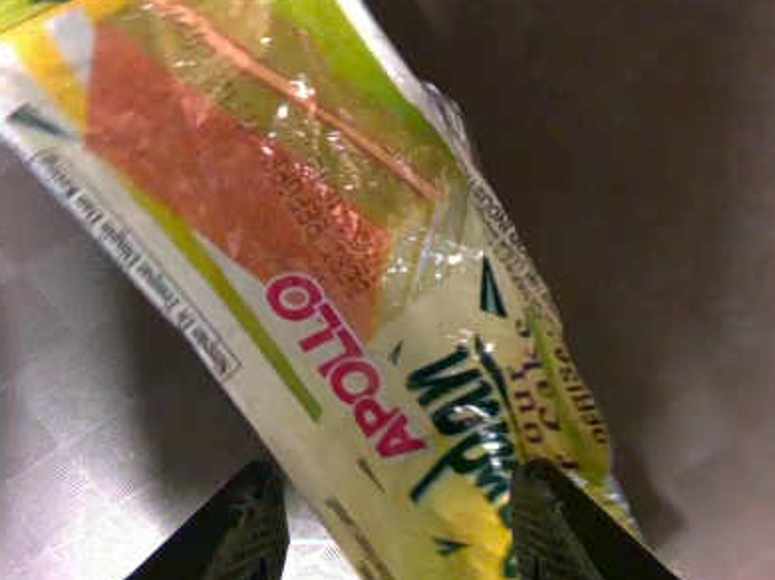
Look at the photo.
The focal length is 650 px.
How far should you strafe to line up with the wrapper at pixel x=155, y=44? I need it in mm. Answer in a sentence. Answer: Lining my fingers up with the wrapper at pixel x=155, y=44 takes a sideways move of 28 mm left.
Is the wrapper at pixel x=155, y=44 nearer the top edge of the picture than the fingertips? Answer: Yes.
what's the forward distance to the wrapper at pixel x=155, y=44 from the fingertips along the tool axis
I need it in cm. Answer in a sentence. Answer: Counting only the direction the gripper points, the wrapper at pixel x=155, y=44 is ahead of the jaw tips by 1.3 cm.
